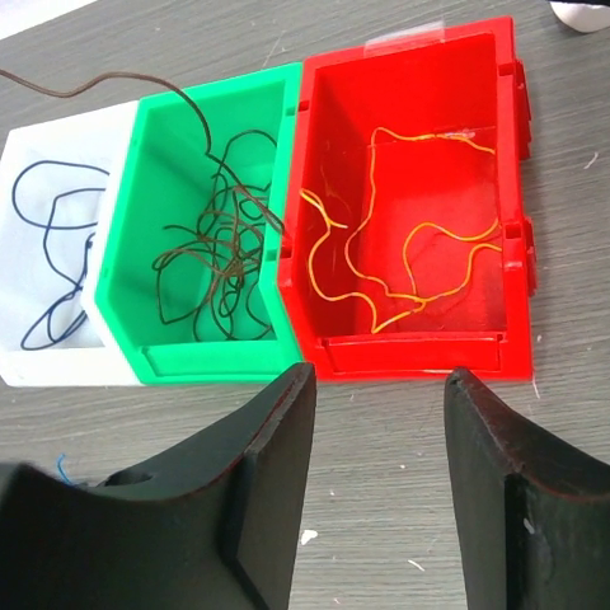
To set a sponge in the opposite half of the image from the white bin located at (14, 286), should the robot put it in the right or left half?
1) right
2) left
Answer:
1)
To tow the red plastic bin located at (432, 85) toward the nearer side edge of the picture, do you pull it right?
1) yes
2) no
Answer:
1)
